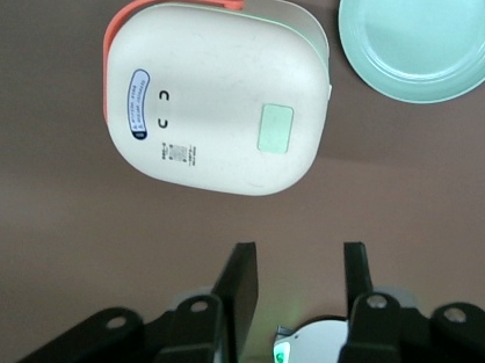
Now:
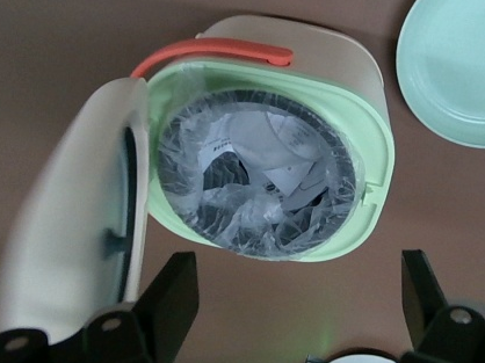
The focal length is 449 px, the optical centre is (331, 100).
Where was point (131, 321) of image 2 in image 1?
on the gripper
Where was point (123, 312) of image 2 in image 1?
on the gripper
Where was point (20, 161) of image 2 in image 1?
[5, 136]
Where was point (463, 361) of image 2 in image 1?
on the gripper
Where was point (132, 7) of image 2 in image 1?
out of view
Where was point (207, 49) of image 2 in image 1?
out of view
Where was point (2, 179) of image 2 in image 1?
out of view
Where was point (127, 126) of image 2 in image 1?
moved
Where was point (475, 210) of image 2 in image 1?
[419, 167]
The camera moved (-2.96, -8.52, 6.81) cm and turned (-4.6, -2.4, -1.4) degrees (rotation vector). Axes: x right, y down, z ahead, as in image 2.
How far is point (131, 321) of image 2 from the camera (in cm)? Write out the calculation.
Match in image 1: it moves with the camera, so can't triangulate
Depth by eye ≈ 10.1 cm
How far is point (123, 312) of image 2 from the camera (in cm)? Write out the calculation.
Match in image 1: it moves with the camera, so can't triangulate
Depth by eye ≈ 10.4 cm
